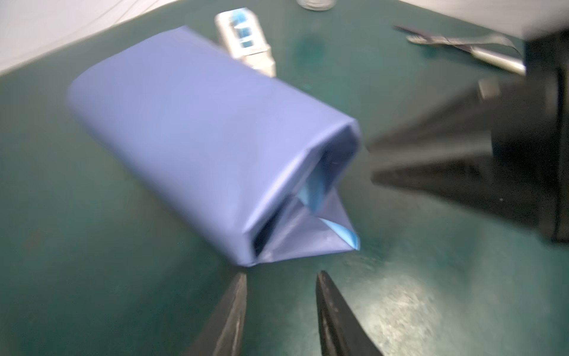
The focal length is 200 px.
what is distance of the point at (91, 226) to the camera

about 193 mm

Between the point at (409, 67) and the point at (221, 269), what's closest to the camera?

the point at (221, 269)

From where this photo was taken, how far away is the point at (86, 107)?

about 167 mm

